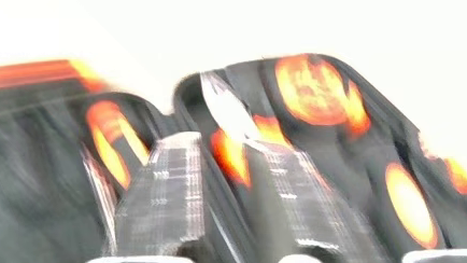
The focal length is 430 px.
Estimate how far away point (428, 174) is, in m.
0.246
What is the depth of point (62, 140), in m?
0.238
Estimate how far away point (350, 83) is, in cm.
29.0
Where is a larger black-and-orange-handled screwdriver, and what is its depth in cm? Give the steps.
Location: (122, 150)
Edges: (96, 154), (134, 130)
Size in pixels = √((134 - 96)² + (154 - 130)²) = 45 px
Real size ≈ 2.4 cm
Depth = focal length × real size / size in pixels = 430 × 2.4 / 45 = 22.9 cm
